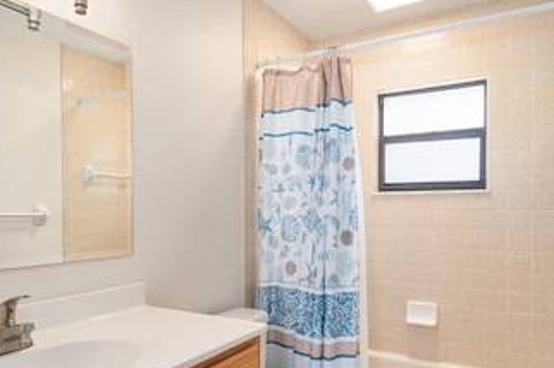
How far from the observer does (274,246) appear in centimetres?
216

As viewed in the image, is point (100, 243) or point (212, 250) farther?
point (212, 250)

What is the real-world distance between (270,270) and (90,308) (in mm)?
962

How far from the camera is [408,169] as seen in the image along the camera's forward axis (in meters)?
2.67

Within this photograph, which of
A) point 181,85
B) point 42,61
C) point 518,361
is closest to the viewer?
point 42,61

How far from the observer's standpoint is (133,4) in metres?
1.69

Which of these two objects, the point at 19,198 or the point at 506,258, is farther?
the point at 506,258

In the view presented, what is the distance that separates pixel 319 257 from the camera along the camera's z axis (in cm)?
206

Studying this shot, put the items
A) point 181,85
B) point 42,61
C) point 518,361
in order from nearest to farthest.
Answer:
1. point 42,61
2. point 181,85
3. point 518,361

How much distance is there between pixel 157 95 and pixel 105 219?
55 centimetres

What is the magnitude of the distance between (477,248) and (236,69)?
5.39ft

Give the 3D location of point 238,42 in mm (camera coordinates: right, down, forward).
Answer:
(-201, -724, 2292)

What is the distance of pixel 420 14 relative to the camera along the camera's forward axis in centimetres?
263

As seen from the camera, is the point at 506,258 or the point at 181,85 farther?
the point at 506,258

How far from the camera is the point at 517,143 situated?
233 cm

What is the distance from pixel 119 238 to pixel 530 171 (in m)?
2.07

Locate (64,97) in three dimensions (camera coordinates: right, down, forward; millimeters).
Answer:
(-707, -281, 1458)

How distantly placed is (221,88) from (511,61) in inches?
62.0

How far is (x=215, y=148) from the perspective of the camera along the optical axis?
2.08 metres

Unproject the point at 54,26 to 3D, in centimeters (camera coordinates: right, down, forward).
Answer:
(-72, -50, 143)

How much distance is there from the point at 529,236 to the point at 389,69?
4.13ft

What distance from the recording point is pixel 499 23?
7.88ft

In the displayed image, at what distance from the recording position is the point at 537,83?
2.30 meters
